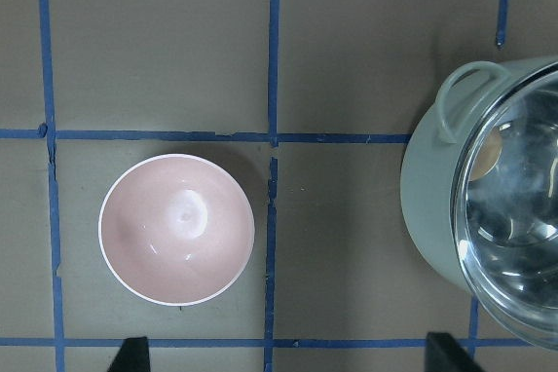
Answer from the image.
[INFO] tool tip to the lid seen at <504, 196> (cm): 40.0
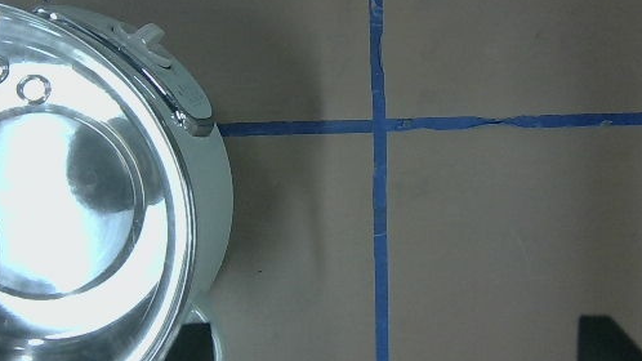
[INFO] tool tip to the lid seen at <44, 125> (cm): 32.8
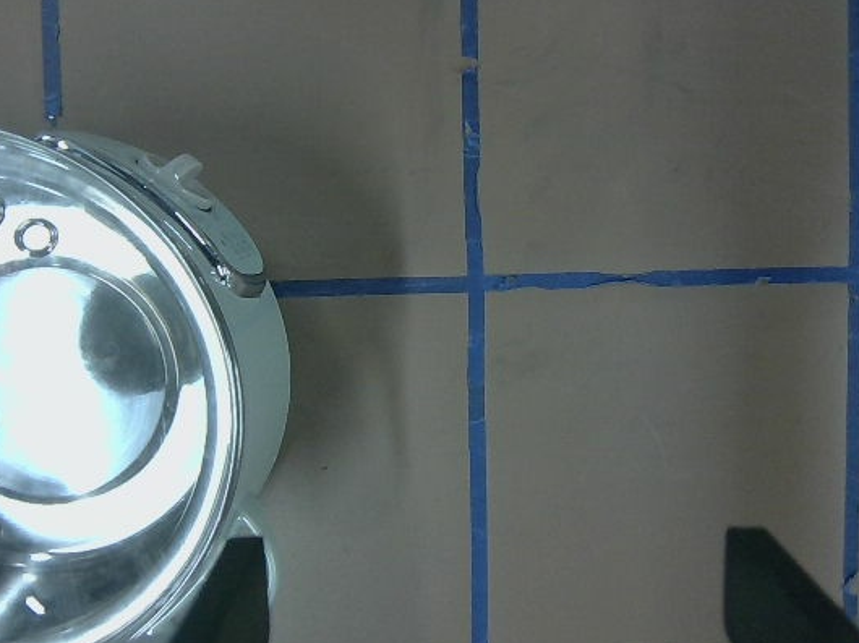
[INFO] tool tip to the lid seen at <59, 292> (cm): 32.4
